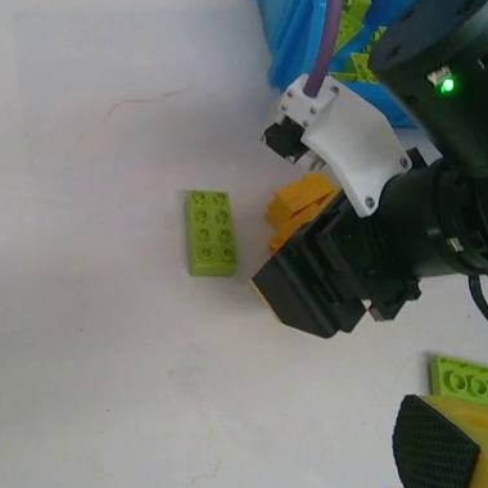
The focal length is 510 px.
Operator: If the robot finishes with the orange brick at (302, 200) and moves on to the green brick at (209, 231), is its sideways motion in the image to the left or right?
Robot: left
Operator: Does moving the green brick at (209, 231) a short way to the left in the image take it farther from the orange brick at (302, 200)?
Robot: yes
